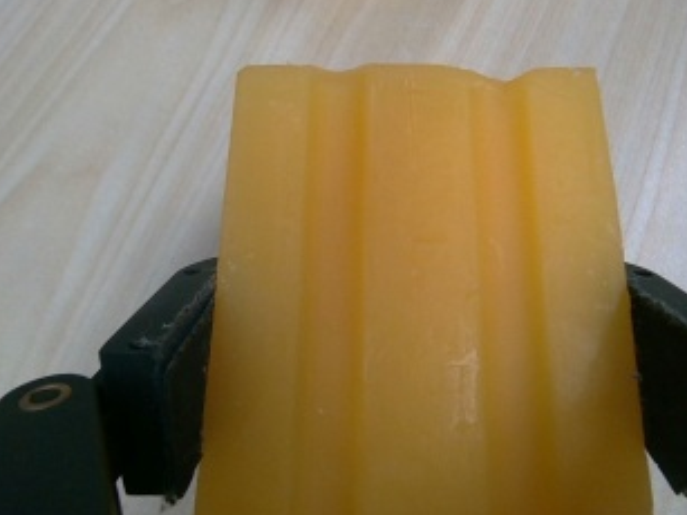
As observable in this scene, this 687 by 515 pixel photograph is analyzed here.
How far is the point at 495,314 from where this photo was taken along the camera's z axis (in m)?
0.076

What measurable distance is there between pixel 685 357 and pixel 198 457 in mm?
75

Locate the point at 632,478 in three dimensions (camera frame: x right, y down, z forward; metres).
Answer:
(0.043, 0.032, 0.069)

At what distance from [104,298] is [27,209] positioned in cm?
4.0

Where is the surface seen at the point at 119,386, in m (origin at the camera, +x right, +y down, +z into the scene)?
(-0.030, 0.017, 0.066)

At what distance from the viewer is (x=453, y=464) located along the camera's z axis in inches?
2.79

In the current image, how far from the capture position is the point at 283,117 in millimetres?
87

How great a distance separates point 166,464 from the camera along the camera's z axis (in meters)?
0.069

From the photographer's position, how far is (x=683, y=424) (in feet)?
0.224

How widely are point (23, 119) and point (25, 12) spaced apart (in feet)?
0.143

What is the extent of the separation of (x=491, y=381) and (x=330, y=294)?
2.8 cm

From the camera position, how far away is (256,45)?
0.163 metres

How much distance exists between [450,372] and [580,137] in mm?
47

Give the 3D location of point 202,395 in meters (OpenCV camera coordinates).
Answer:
(-0.022, 0.022, 0.078)

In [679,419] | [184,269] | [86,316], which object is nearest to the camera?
[679,419]

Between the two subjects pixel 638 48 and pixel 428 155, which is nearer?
pixel 428 155

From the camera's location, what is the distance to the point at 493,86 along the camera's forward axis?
0.086 metres

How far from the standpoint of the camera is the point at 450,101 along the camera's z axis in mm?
85

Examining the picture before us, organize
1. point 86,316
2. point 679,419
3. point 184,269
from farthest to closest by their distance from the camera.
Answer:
1. point 86,316
2. point 184,269
3. point 679,419

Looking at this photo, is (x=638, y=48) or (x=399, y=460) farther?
(x=638, y=48)

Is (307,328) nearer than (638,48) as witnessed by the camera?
Yes

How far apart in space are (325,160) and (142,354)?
0.140 ft

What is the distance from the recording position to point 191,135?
15.7 cm
